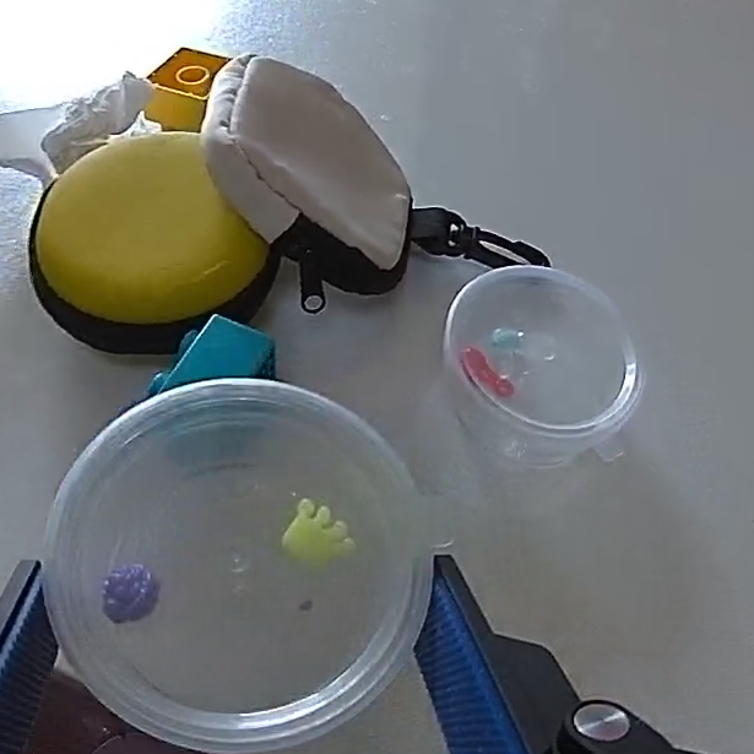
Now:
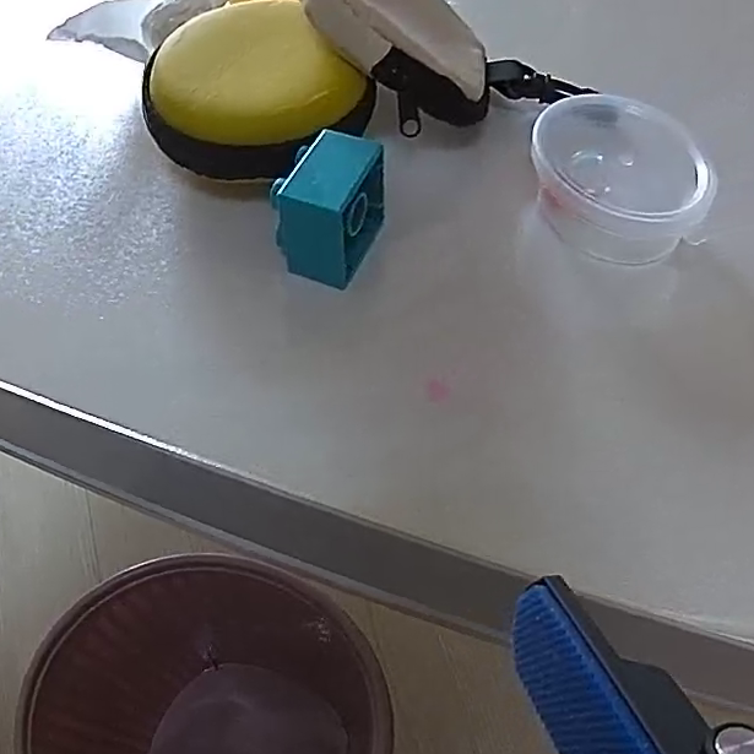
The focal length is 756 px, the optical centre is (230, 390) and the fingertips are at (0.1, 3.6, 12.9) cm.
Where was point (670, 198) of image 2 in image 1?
[589, 403]
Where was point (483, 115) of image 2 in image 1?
[399, 279]
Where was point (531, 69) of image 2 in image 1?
[459, 218]
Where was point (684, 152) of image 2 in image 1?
[613, 342]
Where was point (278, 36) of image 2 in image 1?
[175, 192]
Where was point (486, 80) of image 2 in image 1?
[406, 236]
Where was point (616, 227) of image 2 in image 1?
[526, 433]
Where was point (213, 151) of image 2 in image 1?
[96, 324]
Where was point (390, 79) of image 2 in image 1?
[293, 252]
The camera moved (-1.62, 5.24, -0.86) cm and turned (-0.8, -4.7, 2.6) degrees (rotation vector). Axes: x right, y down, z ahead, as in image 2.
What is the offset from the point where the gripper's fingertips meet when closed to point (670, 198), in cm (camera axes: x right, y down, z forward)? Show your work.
Match in image 1: (589, 403)
Lens distortion: too large to triangulate
Estimated depth ≈ 20.7 cm
Right of the camera ≈ 14.1 cm
Down from the camera ≈ -6.2 cm
From the fingertips = (right, down, depth) − fingertips = (14.1, -6.2, 20.7) − (0.1, 3.6, 12.9) = (14.0, -9.8, 7.8) cm
If I closed now, would that point be between the fingertips? no
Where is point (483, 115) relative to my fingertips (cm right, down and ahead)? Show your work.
Match in image 1: (399, 279)
Lens distortion: too large to triangulate
Estimated depth ≈ 23.3 cm
Right of the camera ≈ 8.5 cm
Down from the camera ≈ -9.2 cm
From the fingertips = (right, down, depth) − fingertips = (8.5, -9.2, 23.3) − (0.1, 3.6, 12.9) = (8.4, -12.8, 10.4) cm
If I closed now, would that point be between the fingertips? no
